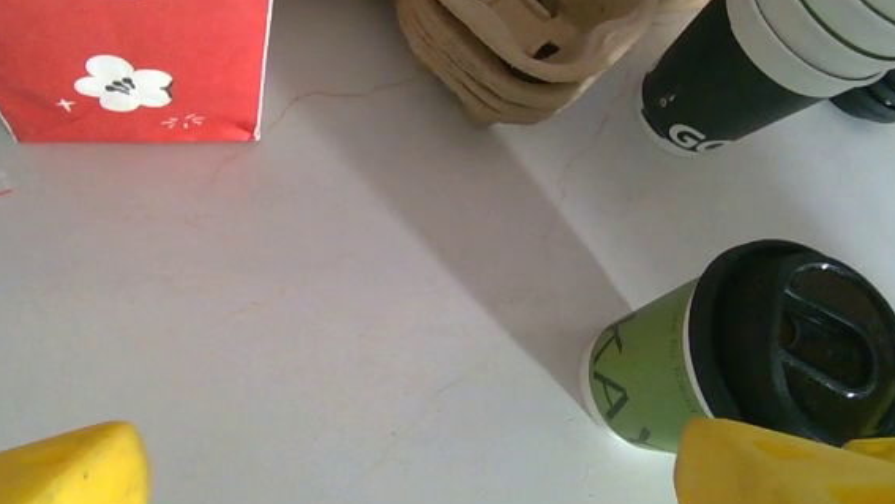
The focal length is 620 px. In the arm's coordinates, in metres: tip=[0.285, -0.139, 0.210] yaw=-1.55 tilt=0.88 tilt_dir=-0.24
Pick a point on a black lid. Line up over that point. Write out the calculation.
Black lid: at (807, 337)
Where the gripper would land: (278, 470)
Offset right in the image ≈ 0.172 m
Offset up in the image ≈ 0.040 m
Image right, in the arm's axes = (cos(yaw), sin(yaw)) = (cos(-1.55), sin(-1.55)) = (0.021, -1.000)
Image up, in the arm's axes = (-sin(yaw), cos(yaw)) = (1.000, 0.021)
Move = offset right × image right + offset up × image up = 0.172 × (0.021, -1.000) + 0.040 × (1.000, 0.021) = (0.044, -0.171) m
New position = tip + move = (0.285, -0.139) + (0.044, -0.171) = (0.329, -0.310) m
Length of the move = √(0.044² + (-0.171)²) = 0.177 m
Lined up before moving (within 0.02 m)? 0.177 ≥ 0.02, so no
